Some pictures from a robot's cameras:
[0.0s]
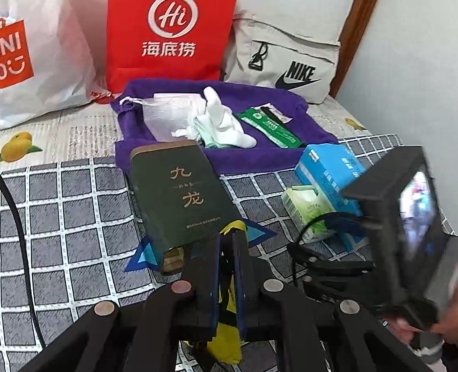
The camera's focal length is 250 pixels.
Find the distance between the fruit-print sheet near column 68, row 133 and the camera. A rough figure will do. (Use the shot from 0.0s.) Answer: approximately 0.31 meters
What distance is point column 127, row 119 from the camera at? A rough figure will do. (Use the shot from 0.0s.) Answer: approximately 0.31 meters
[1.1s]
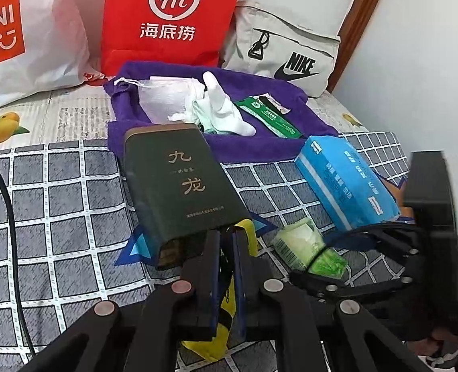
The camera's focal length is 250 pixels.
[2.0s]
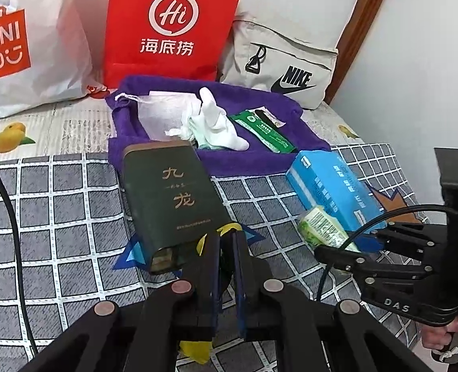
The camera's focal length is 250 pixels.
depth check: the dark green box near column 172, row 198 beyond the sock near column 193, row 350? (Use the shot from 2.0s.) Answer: yes
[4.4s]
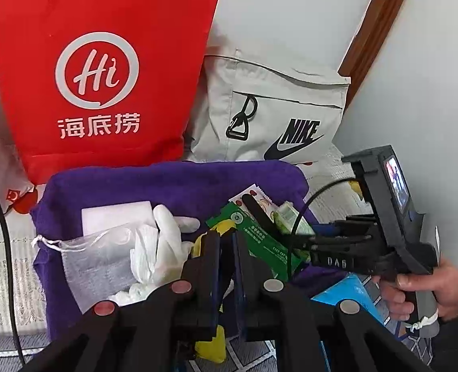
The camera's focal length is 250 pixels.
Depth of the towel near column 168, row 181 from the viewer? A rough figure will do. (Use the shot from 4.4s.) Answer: approximately 0.32 meters
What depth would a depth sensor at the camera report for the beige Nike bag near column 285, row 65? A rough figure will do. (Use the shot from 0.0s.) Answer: approximately 0.48 meters
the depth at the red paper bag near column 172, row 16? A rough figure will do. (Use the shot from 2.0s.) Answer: approximately 0.34 meters
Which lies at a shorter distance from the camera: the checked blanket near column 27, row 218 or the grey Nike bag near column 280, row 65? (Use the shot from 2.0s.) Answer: the checked blanket
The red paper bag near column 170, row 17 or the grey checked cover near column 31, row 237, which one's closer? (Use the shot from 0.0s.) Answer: the grey checked cover
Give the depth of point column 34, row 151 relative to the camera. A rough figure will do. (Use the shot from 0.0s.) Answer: approximately 0.27 meters
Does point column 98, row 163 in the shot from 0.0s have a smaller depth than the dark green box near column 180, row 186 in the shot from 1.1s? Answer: no
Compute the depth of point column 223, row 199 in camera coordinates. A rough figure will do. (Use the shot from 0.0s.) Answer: approximately 0.23 meters
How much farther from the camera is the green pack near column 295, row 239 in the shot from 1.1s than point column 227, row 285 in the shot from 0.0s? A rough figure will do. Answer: 0.12 meters
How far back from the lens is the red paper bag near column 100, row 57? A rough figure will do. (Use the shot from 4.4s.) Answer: approximately 0.18 meters
